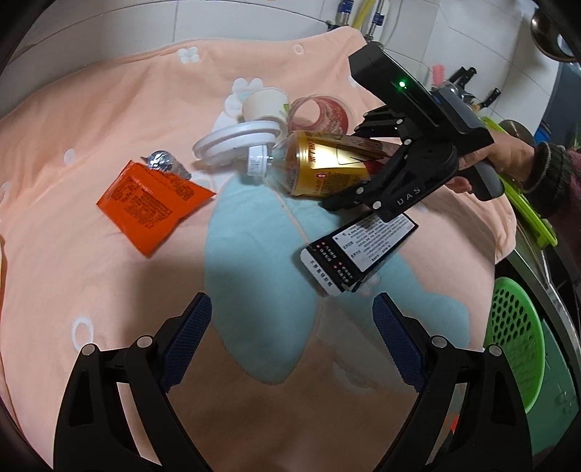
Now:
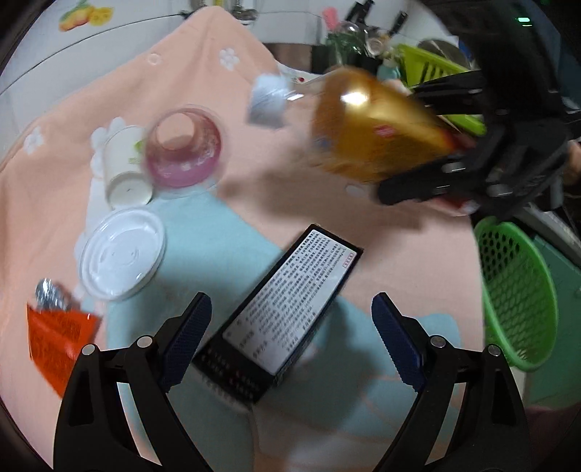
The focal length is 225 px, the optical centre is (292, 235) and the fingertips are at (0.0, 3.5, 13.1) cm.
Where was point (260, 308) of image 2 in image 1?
[358, 231]
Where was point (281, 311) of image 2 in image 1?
[370, 237]
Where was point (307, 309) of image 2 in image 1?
[385, 242]
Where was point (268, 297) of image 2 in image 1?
[363, 227]
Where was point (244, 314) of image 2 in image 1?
[348, 231]
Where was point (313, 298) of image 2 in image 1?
[389, 237]
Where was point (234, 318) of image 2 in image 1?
[342, 230]
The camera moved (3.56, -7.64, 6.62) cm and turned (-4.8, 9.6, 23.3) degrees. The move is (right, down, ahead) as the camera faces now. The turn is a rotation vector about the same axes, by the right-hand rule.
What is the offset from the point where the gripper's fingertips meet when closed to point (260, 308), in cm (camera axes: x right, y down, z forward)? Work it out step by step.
In image 1: (358, 231)
Lens distortion: small
Without the rotation = (358, 231) rotated by (4.8, -9.6, -23.3) degrees = (310, 195)
Disparity in y = 195 - 308 = -113 px
Pixels from centre = 195 - 235 = -40 px
Depth = (focal length * move down - pixels from centre * move ahead) / disparity = (225 * (-7.64) - (-40) * 6.62) / (-113) = (-1719 - (-264.8)) / (-113) = -1454.2 / (-113) = 12.9 cm
Right of the camera ≈ -1.9 cm
Down from the camera ≈ 4.4 cm
From the fingertips = (right, down, depth) - fingertips = (-1.9, 4.4, 12.9) - (0.0, 3.5, 13.1) = (-1.9, 0.9, -0.2) cm
Would closing now pinch that exact spot? yes
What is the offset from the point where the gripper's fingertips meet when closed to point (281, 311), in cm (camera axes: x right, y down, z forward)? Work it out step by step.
In image 1: (370, 237)
Lens distortion: small
Without the rotation = (370, 237) rotated by (4.8, -9.6, -23.3) degrees = (322, 196)
Disparity in y = 196 - 311 = -115 px
Pixels from centre = 196 - 235 = -39 px
Depth = (focal length * move down - pixels from centre * move ahead) / disparity = (225 * (-7.64) - (-39) * 6.62) / (-115) = (-1719 - (-258.18)) / (-115) = -1460.82 / (-115) = 12.7 cm
Right of the camera ≈ -0.6 cm
Down from the camera ≈ 4.5 cm
From the fingertips = (right, down, depth) - fingertips = (-0.6, 4.5, 12.7) - (0.0, 3.5, 13.1) = (-0.6, 1.0, -0.4) cm
Would closing now pinch that exact spot? yes
